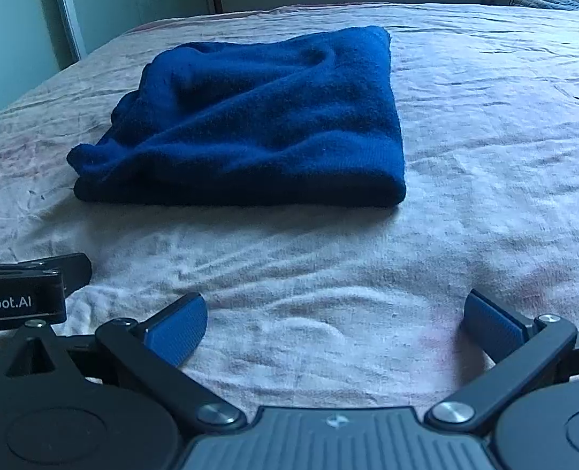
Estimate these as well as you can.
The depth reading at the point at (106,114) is 36.0 centimeters.
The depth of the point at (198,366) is 14.2 centimeters.
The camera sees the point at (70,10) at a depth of 84.4 centimeters.
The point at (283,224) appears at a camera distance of 19.5 centimeters.
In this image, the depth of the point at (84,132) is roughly 33.5 centimeters.
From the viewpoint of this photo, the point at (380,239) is 17.8 centimeters away.
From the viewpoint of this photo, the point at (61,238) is 21.6 centimeters away.
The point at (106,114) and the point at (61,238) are 19.5 centimeters apart.
